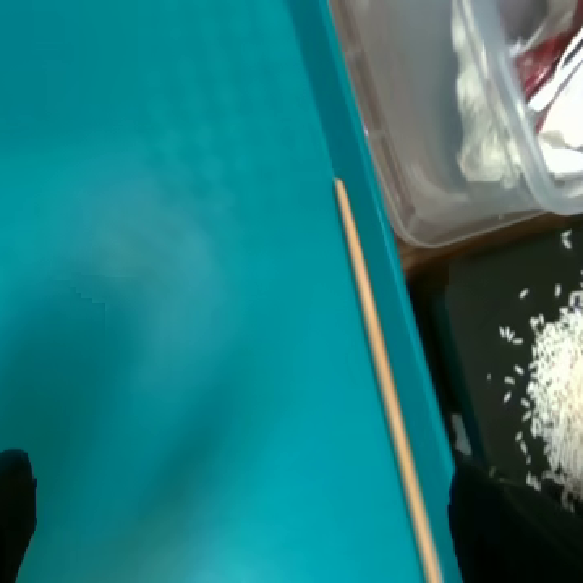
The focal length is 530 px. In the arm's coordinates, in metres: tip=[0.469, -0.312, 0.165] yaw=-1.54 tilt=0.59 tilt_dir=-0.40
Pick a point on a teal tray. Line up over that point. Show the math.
Teal tray: pixel (38, 276)
Going straight down, the gripper lands at: (147, 384)
Offset right in the image ≈ -0.052 m
Offset up in the image ≈ 0.052 m
Image right, in the arm's axes = (cos(yaw), sin(yaw)) = (cos(-1.54), sin(-1.54)) = (0.031, -1.000)
Image up, in the arm's axes = (-sin(yaw), cos(yaw)) = (1.000, 0.031)
Move = offset right × image right + offset up × image up = -0.052 × (0.031, -1.000) + 0.052 × (1.000, 0.031) = (0.050, 0.054) m
New position = tip + move = (0.469, -0.312) + (0.050, 0.054) = (0.519, -0.258) m
Length of the move = √(0.050² + 0.054²) = 0.074 m
Lined up before moving (within 0.02 m)? 0.074 ≥ 0.02, so no
